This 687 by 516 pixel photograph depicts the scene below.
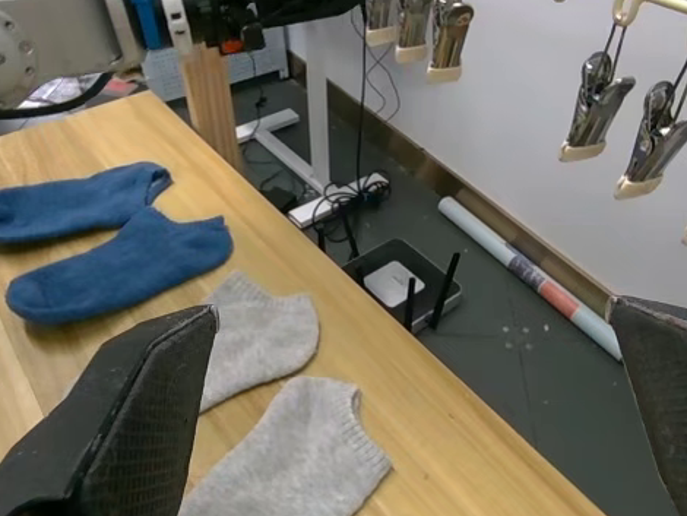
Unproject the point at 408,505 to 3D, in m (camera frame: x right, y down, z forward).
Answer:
(0.038, 0.146, 0.334)

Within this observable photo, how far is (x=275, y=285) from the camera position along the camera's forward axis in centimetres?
47.7

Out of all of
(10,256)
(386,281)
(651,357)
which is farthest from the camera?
(386,281)

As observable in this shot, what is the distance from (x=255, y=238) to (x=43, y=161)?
0.28 meters

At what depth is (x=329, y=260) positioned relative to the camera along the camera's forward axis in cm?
49.9

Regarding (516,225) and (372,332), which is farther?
(516,225)

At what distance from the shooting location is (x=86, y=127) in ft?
2.24

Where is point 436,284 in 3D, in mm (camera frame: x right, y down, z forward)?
(200, 58, 1244)

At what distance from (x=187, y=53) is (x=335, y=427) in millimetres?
250

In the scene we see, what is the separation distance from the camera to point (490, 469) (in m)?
0.35

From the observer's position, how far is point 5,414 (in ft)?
1.25

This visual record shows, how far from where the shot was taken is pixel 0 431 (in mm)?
371

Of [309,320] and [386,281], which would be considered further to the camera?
[386,281]

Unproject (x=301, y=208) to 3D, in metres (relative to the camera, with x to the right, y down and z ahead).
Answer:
(-0.105, -0.122, 1.419)

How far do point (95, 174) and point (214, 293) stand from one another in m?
0.22

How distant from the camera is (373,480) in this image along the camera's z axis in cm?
34.5

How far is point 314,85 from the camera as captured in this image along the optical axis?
4.447 ft

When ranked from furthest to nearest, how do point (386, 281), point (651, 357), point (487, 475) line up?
point (386, 281), point (487, 475), point (651, 357)

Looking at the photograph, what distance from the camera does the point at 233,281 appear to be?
47.3 cm

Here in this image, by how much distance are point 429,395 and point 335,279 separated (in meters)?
0.14

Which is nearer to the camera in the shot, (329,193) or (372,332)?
(372,332)

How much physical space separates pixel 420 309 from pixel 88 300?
2.698 ft

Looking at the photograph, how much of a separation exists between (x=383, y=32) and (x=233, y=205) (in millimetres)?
240
